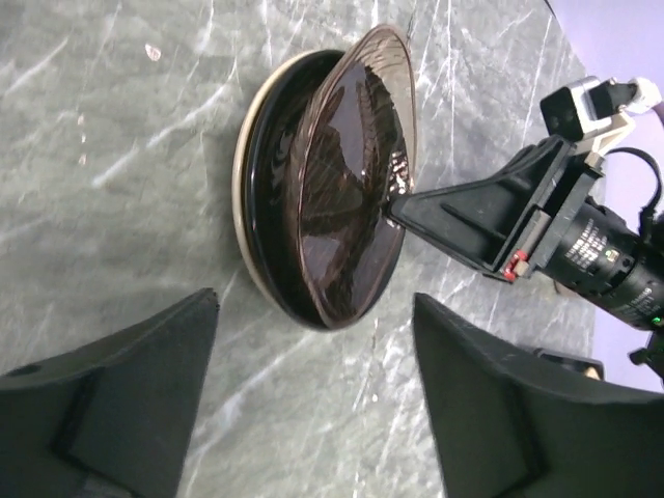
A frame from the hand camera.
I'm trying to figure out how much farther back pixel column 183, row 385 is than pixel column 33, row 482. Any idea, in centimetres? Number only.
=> 5.2
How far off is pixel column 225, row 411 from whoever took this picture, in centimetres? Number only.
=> 21.5
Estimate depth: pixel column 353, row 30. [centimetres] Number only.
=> 27.0
